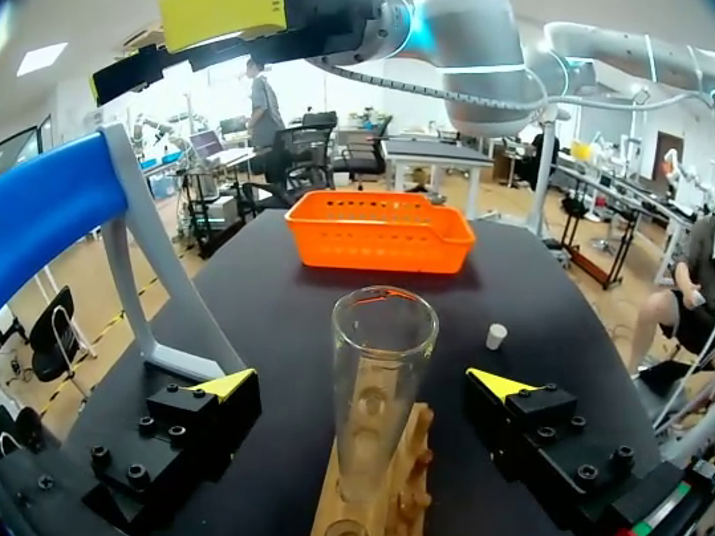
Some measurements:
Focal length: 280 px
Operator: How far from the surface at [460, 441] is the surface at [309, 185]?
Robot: distance from the surface at [309, 185] to the surface at [460, 441] is roughly 71.1 inches
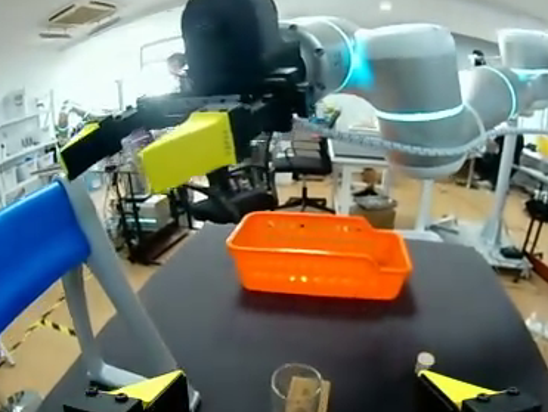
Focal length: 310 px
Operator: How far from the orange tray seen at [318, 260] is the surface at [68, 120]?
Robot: distance from the surface at [68, 120] to the orange tray seen at [318, 260] is roughly 106.8 inches
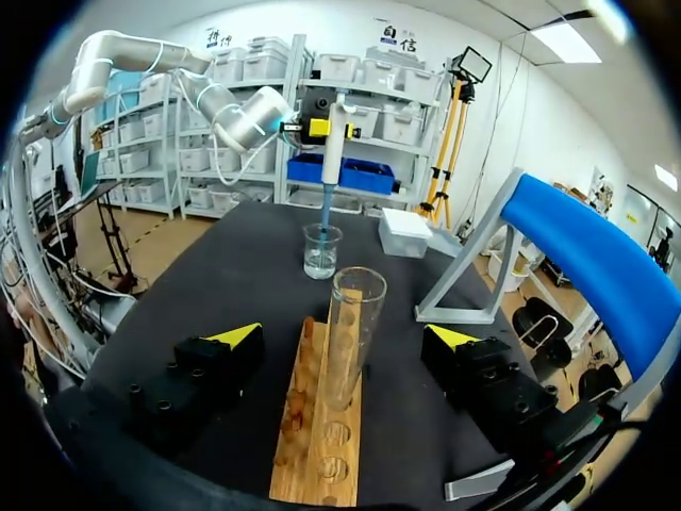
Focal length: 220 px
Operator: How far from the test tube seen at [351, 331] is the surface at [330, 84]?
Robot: distance from the surface at [330, 84] to the test tube seen at [351, 331] is roughly 69.6 inches
